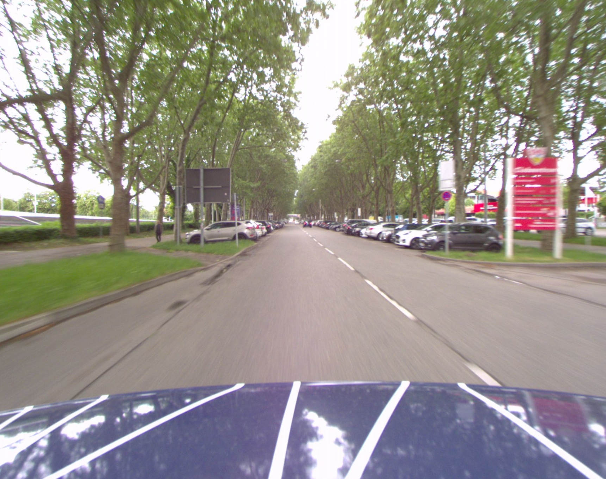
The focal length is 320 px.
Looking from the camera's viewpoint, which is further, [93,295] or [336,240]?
[336,240]

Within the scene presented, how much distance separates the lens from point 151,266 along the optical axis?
31.4 ft

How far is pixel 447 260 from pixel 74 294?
477 inches

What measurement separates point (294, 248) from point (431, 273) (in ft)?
31.0

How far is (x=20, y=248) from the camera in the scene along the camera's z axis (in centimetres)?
1640

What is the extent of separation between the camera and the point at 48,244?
59.5 ft

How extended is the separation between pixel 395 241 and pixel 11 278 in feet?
53.9

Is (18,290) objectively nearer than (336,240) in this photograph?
Yes

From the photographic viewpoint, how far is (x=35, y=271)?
947cm

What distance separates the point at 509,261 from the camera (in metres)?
11.6

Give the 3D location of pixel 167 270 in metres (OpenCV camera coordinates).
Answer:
(-3.89, 0.87, 9.16)

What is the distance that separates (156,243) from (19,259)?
9596mm

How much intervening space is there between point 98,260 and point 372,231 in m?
18.5

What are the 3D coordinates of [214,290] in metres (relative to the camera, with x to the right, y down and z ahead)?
(-2.16, 1.23, 7.87)

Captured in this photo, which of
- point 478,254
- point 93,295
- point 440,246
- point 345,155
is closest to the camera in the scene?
point 93,295

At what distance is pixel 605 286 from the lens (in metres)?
8.37

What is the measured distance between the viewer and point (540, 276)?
31.8ft

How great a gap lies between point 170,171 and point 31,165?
41.8 feet

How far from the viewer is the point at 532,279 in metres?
9.39

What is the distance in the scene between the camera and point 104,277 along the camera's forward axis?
706 cm

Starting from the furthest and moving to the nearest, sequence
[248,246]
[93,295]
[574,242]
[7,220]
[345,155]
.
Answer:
[345,155] > [7,220] > [574,242] > [248,246] > [93,295]

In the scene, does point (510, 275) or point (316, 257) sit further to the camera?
point (316, 257)

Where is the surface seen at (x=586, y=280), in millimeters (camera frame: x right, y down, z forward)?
(7765, 1114, 9048)
